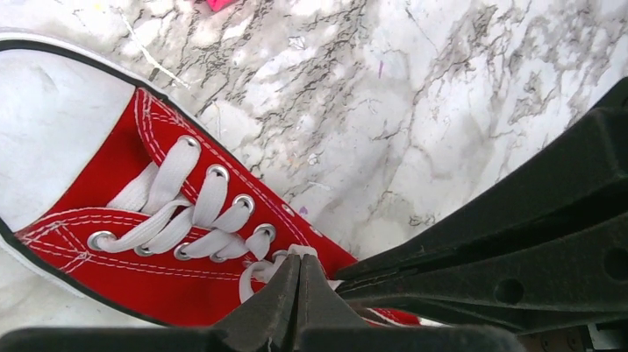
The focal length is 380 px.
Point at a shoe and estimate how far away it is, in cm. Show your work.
Position in the image: (90, 175)
Edges: (45, 276), (185, 112)
Size in the image = √((185 − 45)² + (276 − 112)²) = 216 px
True size ≈ 8.3 cm
Distance from the camera = focal length × true size / size in the image = 380 × 8.3 / 216 = 14.6 cm
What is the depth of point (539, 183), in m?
0.112
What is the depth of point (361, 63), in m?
0.251
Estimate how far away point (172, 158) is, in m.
0.141
